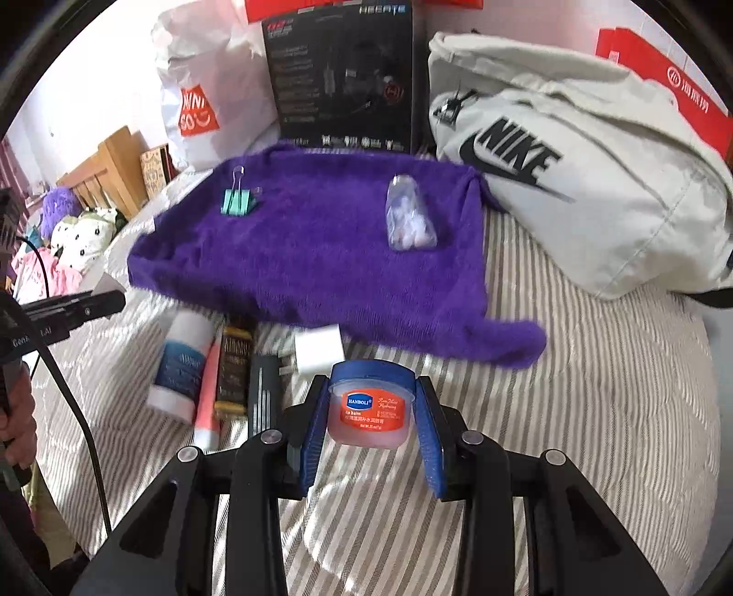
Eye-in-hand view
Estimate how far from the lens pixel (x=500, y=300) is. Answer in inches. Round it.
8 in
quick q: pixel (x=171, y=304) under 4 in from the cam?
no
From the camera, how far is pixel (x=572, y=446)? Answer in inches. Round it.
5 in
